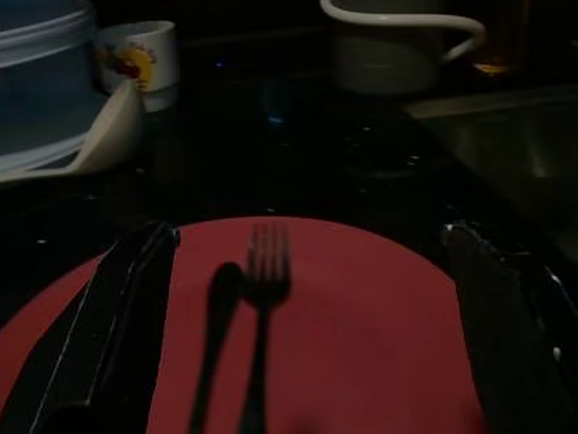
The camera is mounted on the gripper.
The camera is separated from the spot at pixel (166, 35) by 54.0 cm.
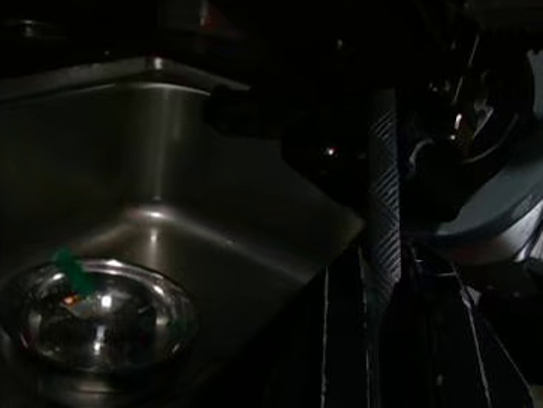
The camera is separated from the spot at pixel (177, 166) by 72.6 cm.
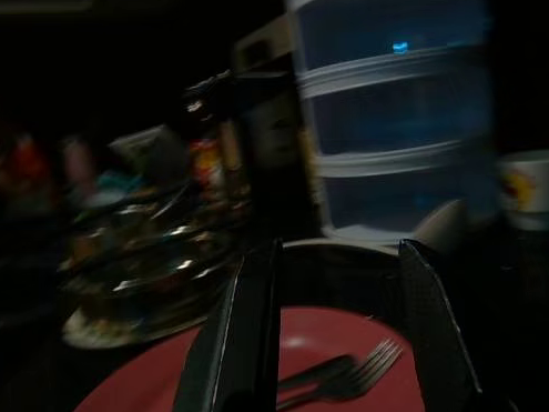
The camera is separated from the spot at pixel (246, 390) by 6.8 cm.
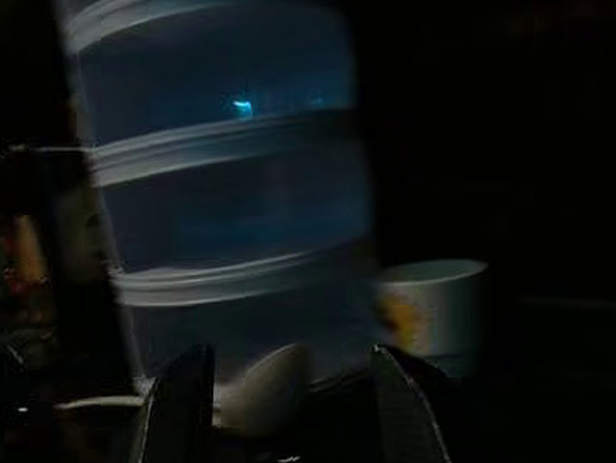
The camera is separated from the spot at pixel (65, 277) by 70.4 cm.
